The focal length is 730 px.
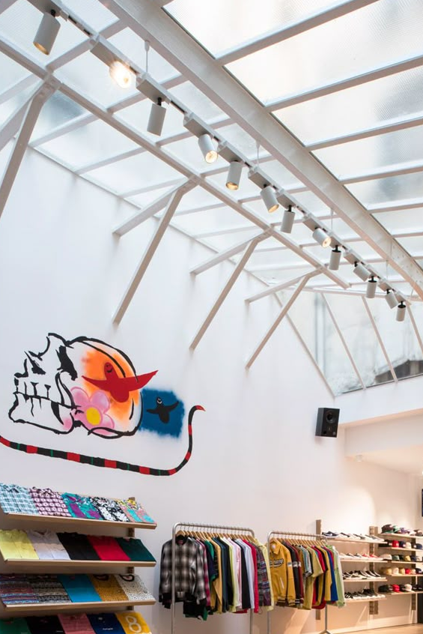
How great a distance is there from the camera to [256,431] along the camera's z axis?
31.6 feet

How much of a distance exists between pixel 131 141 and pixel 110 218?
1.09m

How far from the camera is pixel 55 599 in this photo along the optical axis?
20.6 feet

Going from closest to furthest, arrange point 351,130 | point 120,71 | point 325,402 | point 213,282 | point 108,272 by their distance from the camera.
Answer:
point 120,71 < point 351,130 < point 108,272 < point 213,282 < point 325,402

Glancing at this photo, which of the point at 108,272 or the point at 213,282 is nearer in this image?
the point at 108,272

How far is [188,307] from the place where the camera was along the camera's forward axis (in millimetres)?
8901

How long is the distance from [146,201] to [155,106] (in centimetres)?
316

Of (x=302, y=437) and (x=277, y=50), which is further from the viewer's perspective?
(x=302, y=437)

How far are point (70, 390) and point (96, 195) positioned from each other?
216 centimetres

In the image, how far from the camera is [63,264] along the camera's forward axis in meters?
7.39

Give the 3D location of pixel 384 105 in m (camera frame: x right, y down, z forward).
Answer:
(1.37, -1.68, 5.70)

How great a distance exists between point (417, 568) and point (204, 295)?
286 inches

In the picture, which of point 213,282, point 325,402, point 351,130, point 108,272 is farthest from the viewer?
point 325,402

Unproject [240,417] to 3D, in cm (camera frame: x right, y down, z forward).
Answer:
(38, 130, 943)

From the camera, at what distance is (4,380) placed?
663 centimetres

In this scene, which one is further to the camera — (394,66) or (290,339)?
(290,339)

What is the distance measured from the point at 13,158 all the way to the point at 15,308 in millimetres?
1453

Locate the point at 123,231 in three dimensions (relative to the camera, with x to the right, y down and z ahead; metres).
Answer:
(-0.97, -0.95, 8.03)

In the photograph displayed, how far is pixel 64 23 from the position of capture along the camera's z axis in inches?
215

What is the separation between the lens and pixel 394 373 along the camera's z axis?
10.9 metres

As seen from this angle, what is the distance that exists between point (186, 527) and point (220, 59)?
208 inches

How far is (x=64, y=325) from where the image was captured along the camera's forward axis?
23.9ft

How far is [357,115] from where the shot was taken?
5875 millimetres
